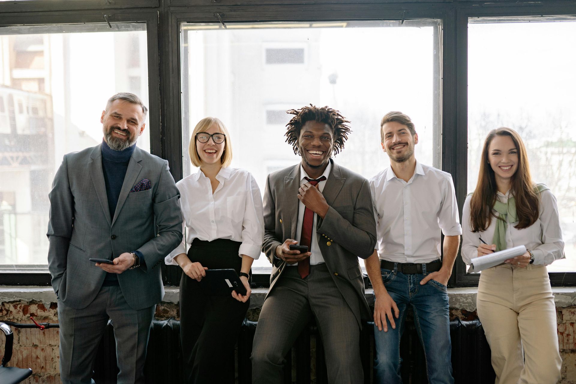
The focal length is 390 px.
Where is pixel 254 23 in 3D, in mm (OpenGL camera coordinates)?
(-269, 1340, -3096)

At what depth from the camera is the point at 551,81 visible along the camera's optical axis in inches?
120

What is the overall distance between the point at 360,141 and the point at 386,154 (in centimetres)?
24

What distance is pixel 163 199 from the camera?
7.95 feet

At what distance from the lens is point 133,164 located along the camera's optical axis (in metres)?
2.37

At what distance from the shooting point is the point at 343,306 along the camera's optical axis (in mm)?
2406

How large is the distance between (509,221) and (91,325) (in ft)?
8.76

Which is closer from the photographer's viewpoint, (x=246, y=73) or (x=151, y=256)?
(x=151, y=256)

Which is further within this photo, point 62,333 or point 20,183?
point 20,183

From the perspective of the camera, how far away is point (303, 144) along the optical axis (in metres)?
2.57

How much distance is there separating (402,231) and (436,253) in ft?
0.91

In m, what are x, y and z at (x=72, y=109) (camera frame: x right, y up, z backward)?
(-1.78, 0.68, -3.20)

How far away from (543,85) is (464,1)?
90 cm

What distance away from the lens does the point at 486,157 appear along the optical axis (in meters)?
2.60

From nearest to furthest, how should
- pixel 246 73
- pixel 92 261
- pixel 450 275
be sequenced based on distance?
1. pixel 92 261
2. pixel 450 275
3. pixel 246 73

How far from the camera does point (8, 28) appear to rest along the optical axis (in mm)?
3178

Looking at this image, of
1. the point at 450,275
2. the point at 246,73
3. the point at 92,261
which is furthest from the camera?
the point at 246,73

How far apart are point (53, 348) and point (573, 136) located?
14.4ft

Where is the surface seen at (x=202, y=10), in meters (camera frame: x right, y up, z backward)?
(-0.67, 1.42, -3.05)

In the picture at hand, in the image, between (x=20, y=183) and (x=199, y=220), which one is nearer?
(x=199, y=220)

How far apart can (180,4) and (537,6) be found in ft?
9.08

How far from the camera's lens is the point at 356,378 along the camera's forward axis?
2227 mm

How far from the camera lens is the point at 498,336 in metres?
2.41
